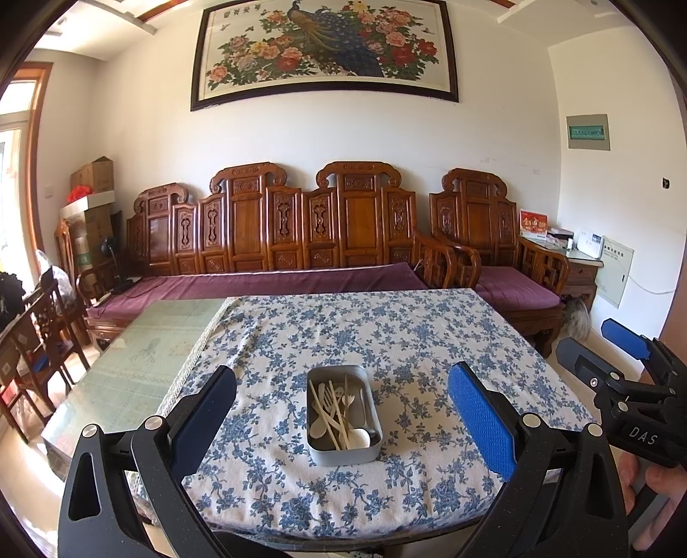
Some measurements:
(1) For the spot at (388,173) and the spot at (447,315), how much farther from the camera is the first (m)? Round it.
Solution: Roughly 0.7 metres
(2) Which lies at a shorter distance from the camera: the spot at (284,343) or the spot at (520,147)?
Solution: The spot at (284,343)
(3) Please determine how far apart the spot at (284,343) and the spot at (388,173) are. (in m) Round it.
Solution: Roughly 1.3 metres
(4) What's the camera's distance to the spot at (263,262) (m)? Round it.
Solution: Roughly 1.6 metres
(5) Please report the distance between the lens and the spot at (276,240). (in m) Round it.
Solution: Roughly 1.6 metres
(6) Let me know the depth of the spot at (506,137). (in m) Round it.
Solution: Roughly 1.4 metres
